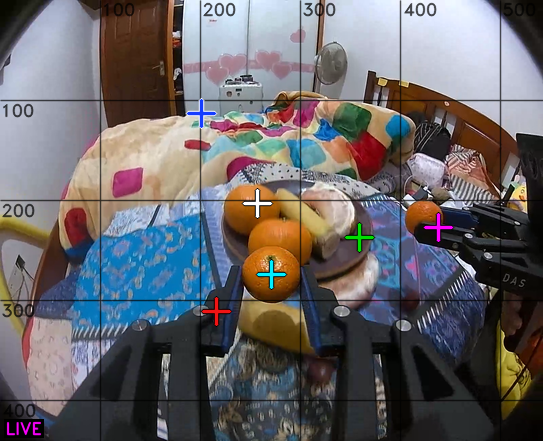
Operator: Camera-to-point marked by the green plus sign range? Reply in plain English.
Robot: The depth of the point marked by the green plus sign is 0.244 m.
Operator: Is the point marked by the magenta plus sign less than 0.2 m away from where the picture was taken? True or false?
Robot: True
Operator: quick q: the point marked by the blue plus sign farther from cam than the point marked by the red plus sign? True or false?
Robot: True
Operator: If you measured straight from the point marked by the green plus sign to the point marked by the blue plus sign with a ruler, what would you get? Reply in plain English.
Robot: As the crow flies, the point marked by the green plus sign to the point marked by the blue plus sign is 1.984 m.
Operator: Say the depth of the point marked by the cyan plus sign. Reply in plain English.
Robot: In camera coordinates, the point marked by the cyan plus sign has a depth of 0.105 m.
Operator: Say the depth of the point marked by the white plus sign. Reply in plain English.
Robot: The distance between the lens and the point marked by the white plus sign is 0.231 m.
